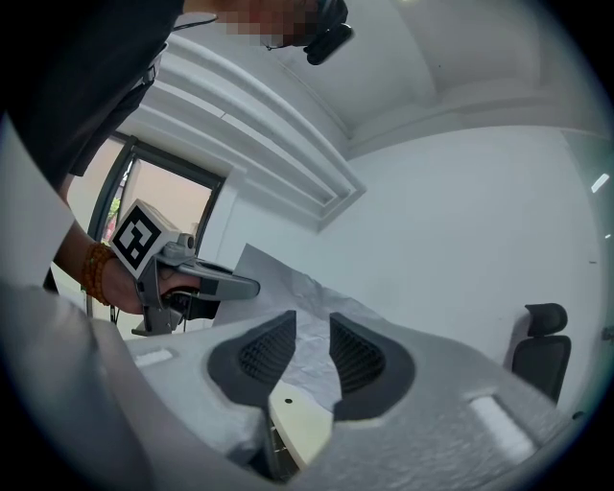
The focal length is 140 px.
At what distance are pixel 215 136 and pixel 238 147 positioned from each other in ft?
0.688

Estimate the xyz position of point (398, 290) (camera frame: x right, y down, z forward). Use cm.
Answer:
(64.3, 33.9, 91.0)

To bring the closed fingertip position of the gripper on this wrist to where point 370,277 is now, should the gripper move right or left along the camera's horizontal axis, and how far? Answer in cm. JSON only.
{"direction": "right", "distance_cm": 50.5}

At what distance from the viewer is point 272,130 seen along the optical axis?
2.901 feet

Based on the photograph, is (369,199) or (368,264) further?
(369,199)

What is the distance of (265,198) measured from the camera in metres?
1.276

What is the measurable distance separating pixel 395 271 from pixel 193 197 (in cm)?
185.7

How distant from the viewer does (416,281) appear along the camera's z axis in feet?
2.748

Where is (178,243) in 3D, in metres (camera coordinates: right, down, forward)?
(-0.175, 0.001, 0.158)

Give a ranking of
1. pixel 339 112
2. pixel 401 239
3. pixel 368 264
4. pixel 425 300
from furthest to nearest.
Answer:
pixel 339 112, pixel 368 264, pixel 401 239, pixel 425 300

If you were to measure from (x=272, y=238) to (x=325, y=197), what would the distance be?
2.711ft

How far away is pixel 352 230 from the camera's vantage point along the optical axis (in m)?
1.351

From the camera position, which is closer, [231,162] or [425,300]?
[425,300]

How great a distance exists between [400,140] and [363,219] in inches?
39.09

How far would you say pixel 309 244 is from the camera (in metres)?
1.602

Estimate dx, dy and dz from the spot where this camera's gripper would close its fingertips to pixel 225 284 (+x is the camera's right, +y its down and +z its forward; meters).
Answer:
(-0.101, 0.002, 0.065)

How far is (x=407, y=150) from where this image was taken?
1118mm

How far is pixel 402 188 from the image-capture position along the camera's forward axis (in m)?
1.086

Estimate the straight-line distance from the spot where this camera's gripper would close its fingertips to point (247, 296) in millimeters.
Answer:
125

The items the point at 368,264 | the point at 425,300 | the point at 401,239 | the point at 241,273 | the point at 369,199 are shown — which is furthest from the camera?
the point at 369,199

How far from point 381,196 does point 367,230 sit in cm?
35.3

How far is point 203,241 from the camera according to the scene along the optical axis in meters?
0.933

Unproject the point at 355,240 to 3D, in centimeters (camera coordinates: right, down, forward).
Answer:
(43.3, -2.3, 129.8)

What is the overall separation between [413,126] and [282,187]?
1.611 meters

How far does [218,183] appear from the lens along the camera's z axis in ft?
3.845

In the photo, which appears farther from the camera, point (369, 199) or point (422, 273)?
point (369, 199)

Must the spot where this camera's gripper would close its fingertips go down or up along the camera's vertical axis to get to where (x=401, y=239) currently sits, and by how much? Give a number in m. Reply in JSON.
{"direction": "up", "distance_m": 0.079}
